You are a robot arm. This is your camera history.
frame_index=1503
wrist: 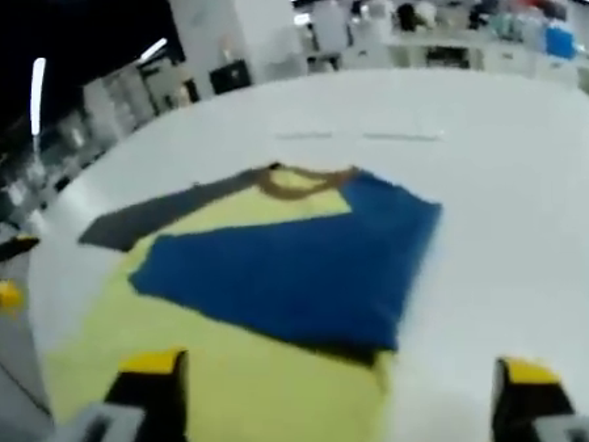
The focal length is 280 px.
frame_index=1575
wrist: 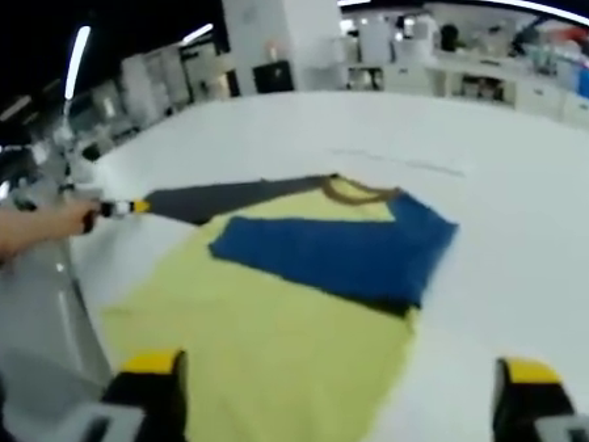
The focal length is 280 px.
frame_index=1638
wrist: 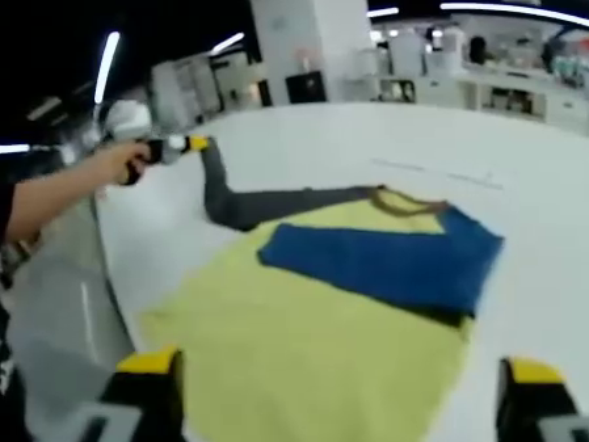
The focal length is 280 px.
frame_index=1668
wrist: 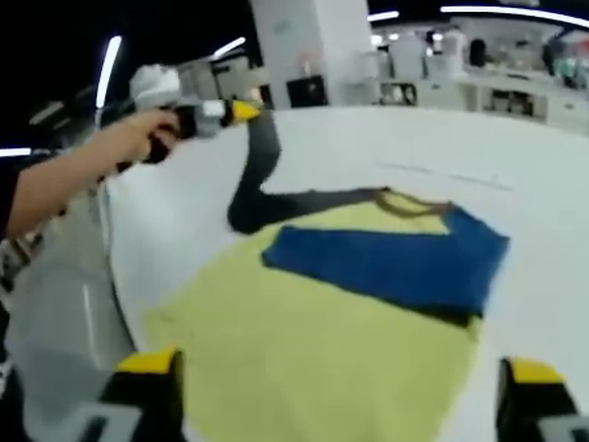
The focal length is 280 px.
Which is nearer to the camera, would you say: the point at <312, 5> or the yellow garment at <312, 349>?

yellow garment at <312, 349>

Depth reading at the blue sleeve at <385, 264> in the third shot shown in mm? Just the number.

317

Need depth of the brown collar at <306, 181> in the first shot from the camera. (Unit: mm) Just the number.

331

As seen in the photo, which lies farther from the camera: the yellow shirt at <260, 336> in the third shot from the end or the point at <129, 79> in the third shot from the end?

point at <129, 79> in the third shot from the end

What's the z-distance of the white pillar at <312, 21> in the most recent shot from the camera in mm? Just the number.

2379

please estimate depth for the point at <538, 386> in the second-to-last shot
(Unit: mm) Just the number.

52

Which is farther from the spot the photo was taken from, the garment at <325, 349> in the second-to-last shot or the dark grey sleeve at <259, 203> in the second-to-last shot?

dark grey sleeve

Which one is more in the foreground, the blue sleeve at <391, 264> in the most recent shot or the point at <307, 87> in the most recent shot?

blue sleeve at <391, 264> in the most recent shot

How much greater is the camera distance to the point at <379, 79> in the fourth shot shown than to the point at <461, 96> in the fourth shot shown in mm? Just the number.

436

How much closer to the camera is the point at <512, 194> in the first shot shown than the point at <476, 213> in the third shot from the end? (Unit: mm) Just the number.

119

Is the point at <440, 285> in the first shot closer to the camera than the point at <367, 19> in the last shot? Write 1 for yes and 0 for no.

1

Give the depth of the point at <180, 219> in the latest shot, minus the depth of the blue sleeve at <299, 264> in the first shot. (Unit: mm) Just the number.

376

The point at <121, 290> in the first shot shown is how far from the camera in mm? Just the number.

283

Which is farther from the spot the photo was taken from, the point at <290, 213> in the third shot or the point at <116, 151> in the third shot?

point at <290, 213> in the third shot

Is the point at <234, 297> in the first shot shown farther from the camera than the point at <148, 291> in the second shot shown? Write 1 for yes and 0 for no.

0

